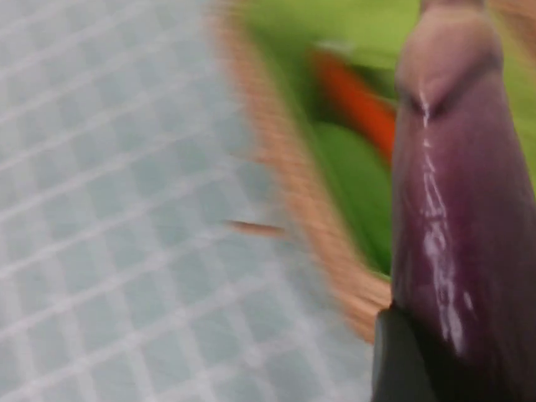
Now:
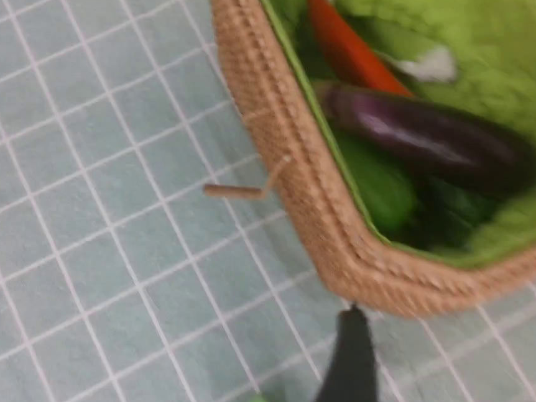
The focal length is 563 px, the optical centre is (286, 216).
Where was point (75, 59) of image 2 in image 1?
[137, 117]
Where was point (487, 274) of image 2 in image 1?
hidden
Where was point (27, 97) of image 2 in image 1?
[95, 149]
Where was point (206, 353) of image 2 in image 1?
[229, 379]
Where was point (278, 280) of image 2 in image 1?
[299, 313]
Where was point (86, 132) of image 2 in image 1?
[141, 178]
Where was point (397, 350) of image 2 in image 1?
hidden
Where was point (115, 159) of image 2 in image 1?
[163, 201]
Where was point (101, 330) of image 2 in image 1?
[139, 352]
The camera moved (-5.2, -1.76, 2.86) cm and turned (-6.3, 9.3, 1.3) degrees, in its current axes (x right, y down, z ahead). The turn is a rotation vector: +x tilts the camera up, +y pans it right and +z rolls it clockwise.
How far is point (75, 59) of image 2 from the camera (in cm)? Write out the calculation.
In image 1: (137, 117)
Lens distortion: small
Without the rotation = (137, 117) rotated by (6.3, -9.3, -1.3) degrees = (25, 48)
Shift in x = 25 - 75 = -50 px
Pixels from centre = 25 - 286 = -261 px
Depth = (focal length * move right - pixels from centre * move ahead) / shift = (563 * (-5.2) - (-261) * 2.86) / (-50) = (-2927.6 - (-746.46)) / (-50) = -2181.14 / (-50) = 43.6 cm
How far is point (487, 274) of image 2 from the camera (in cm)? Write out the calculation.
In image 1: hidden, so can't triangulate
Estimated depth ~ 26.1 cm
